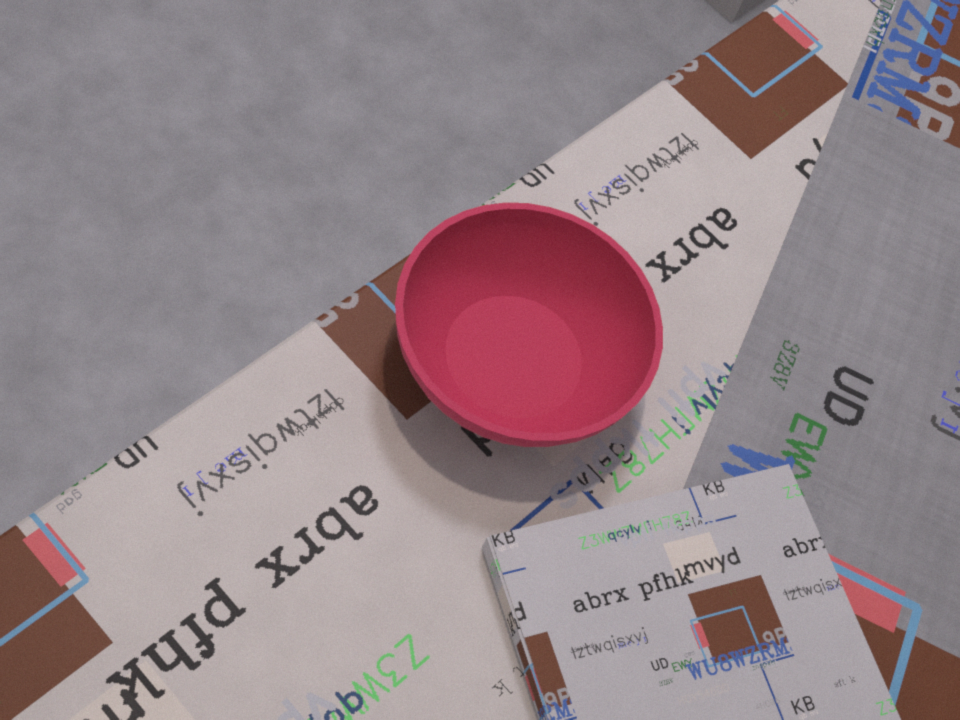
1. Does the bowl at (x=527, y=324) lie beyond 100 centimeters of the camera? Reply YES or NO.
NO
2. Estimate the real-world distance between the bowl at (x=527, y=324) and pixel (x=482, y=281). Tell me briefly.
Best guess: 2.5 centimeters.
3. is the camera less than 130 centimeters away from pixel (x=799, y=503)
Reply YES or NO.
YES
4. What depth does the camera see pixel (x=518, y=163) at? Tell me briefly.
The depth is 172.3 centimeters.
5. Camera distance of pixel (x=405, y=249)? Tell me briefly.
Maybe 163.3 centimeters.
